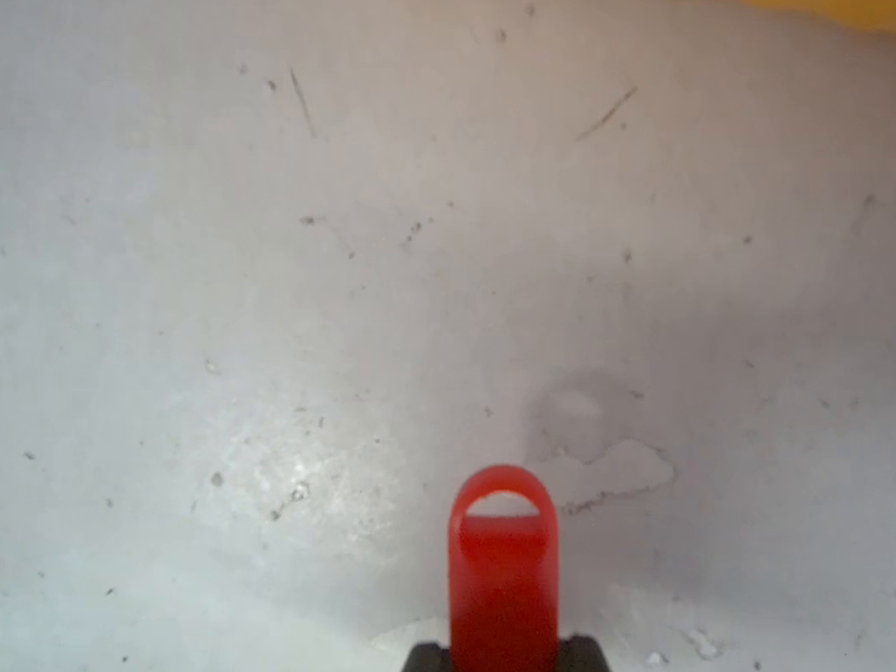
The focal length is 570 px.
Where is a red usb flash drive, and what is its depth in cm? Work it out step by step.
Location: (500, 550)
Edges: (452, 666), (555, 666)
Size in the image = 555 - 452 = 103 px
Actual size ≈ 1.6 cm
Distance from the camera = focal length · actual size / size in the image = 570 · 1.6 / 103 = 8.9 cm
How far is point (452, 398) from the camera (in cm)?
11.1
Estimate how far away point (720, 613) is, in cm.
11.5
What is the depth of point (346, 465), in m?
0.11
